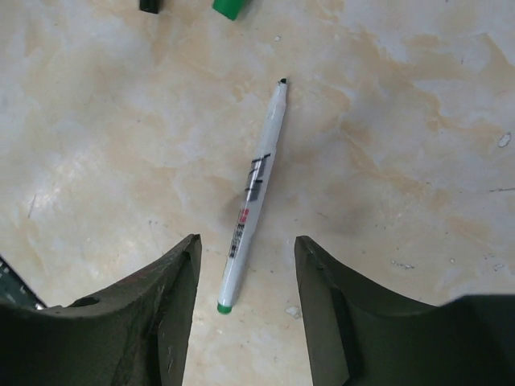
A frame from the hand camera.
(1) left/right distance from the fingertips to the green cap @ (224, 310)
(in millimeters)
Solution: Around 16 mm left.
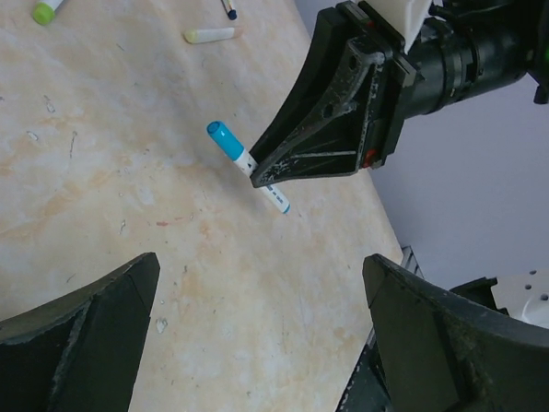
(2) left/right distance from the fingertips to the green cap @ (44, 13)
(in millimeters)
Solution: Around 133 mm left.
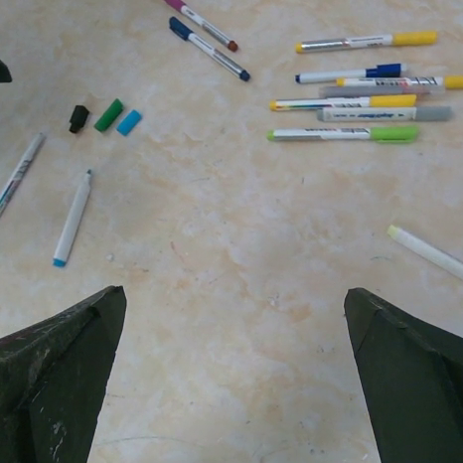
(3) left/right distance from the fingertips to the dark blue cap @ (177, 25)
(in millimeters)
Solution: Around 78 mm left.
